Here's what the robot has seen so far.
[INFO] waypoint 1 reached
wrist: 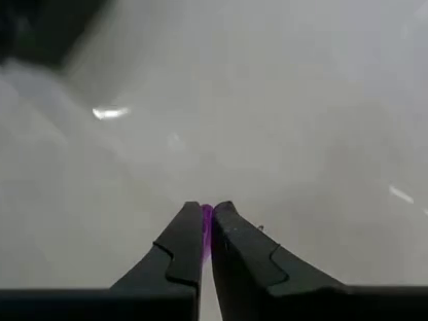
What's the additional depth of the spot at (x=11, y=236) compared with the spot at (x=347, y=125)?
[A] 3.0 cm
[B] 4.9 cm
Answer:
B
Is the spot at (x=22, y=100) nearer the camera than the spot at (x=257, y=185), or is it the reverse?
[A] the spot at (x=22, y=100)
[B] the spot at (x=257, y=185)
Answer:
B
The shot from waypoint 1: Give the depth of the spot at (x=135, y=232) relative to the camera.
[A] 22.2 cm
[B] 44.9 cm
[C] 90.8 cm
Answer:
A
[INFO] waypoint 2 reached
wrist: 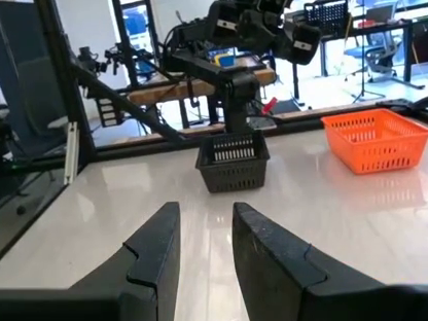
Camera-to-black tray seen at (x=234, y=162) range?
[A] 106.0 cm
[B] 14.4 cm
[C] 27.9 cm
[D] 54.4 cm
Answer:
D
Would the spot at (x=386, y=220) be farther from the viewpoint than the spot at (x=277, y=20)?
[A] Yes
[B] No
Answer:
B
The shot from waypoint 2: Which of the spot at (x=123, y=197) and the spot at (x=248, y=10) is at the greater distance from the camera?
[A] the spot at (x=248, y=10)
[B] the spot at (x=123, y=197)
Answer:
B
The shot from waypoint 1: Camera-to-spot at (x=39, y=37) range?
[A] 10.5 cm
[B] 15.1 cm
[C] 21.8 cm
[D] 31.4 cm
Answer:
C
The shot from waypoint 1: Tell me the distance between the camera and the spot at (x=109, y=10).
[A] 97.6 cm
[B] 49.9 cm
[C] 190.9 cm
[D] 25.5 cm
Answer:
D
